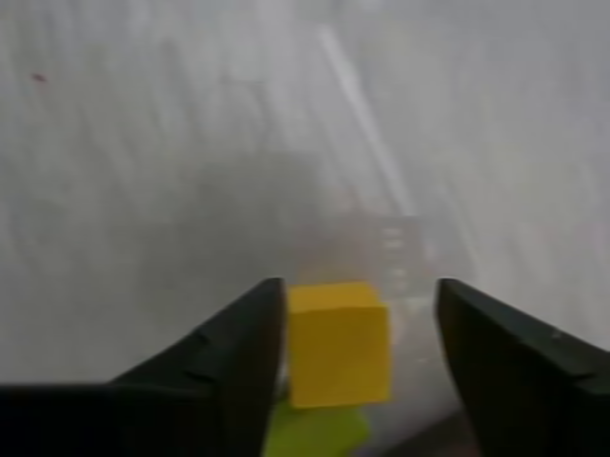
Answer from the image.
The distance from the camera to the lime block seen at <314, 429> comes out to 5.6 inches.
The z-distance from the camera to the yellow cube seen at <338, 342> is 4.9 inches.
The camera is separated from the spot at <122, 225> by 5.7 inches.
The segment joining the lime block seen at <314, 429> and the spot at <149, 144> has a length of 4.5 inches.
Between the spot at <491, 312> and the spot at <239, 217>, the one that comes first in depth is the spot at <491, 312>.
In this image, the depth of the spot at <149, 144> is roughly 5.7 inches.
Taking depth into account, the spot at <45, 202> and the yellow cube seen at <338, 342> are 4.3 inches apart.
